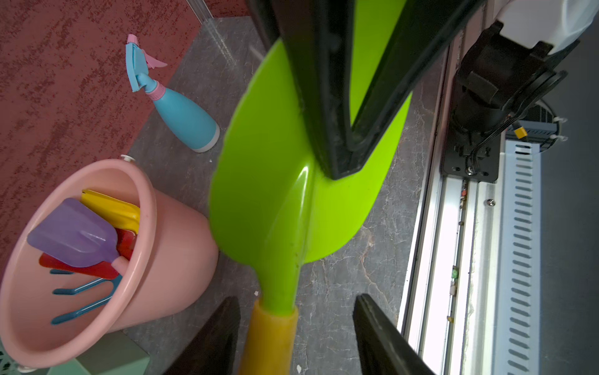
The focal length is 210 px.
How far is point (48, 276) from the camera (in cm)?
28.4
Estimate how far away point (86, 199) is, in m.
0.304
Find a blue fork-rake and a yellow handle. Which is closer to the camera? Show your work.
Blue fork-rake: pixel (67, 317), depth ≈ 26.5 cm
Yellow handle: pixel (271, 335), depth ≈ 7.0 cm
Compare the depths: 7.0 < 26.5
Answer: yellow handle
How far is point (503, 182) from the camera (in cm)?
30.9
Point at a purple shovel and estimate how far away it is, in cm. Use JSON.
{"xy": [73, 235], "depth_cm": 29.6}
